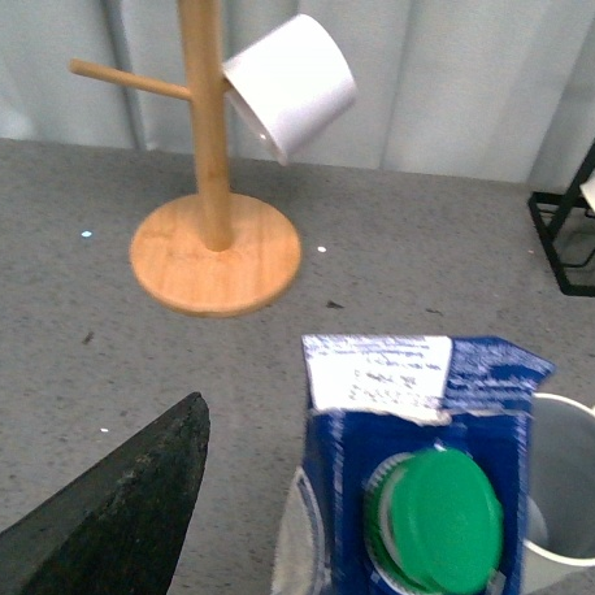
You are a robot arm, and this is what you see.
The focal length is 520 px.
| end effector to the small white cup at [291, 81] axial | 260 millimetres |
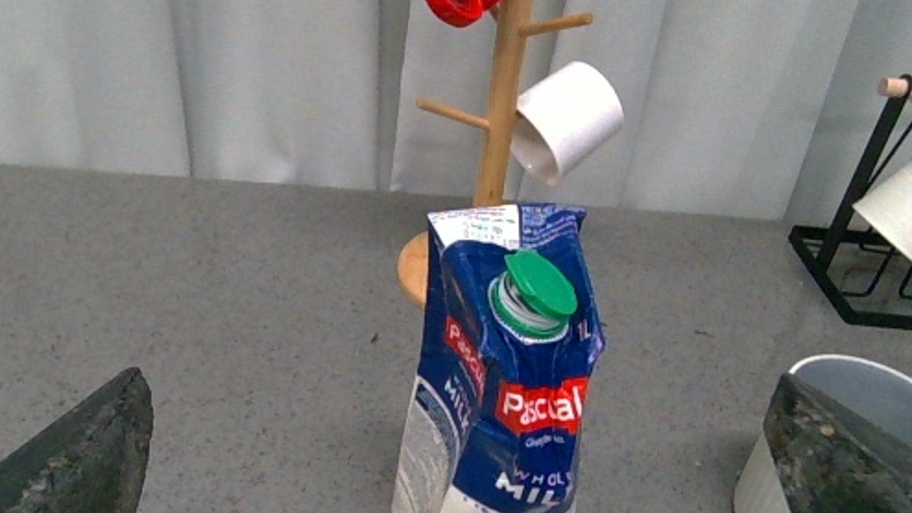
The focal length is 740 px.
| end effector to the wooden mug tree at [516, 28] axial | 409 millimetres |
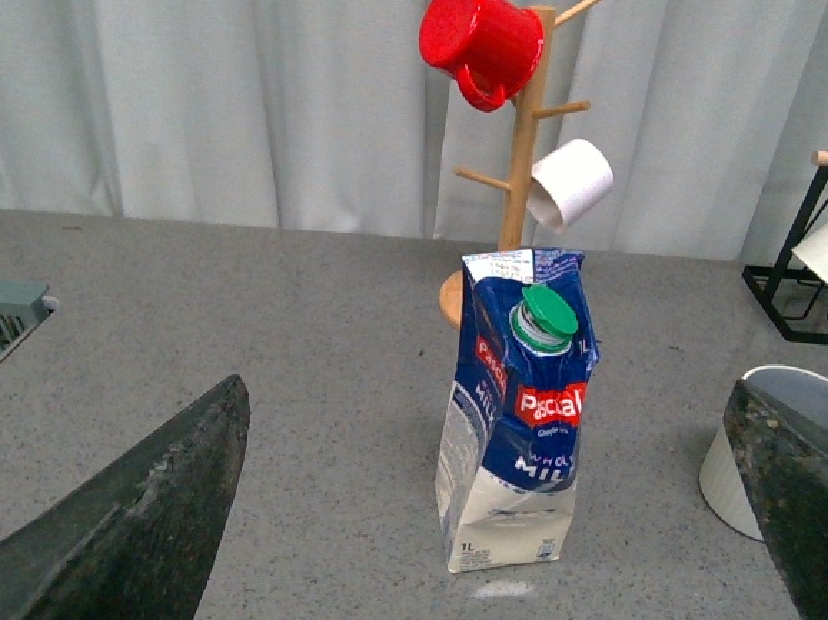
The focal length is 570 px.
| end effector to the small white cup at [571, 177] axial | 421 millimetres |
